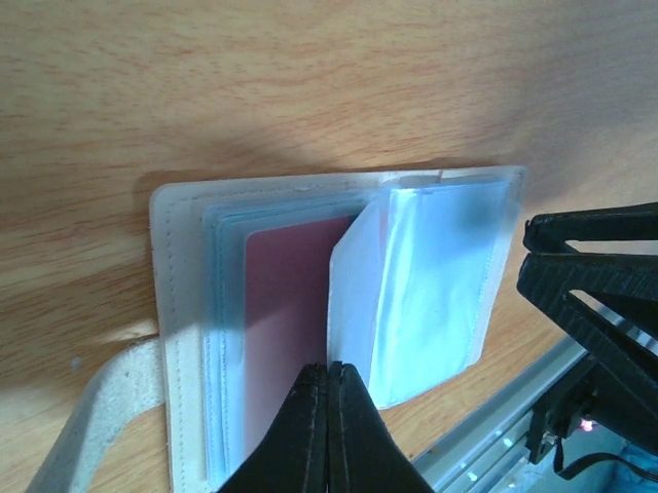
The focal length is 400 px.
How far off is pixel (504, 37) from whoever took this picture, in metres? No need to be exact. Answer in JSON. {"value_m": 0.15}
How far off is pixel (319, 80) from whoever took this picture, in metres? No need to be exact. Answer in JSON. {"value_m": 0.11}
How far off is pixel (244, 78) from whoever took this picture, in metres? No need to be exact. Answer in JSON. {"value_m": 0.10}
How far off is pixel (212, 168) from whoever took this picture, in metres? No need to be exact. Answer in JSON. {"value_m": 0.10}
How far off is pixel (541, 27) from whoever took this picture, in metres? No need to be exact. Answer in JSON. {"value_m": 0.16}
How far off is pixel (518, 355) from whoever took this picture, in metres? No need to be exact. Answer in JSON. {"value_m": 0.27}
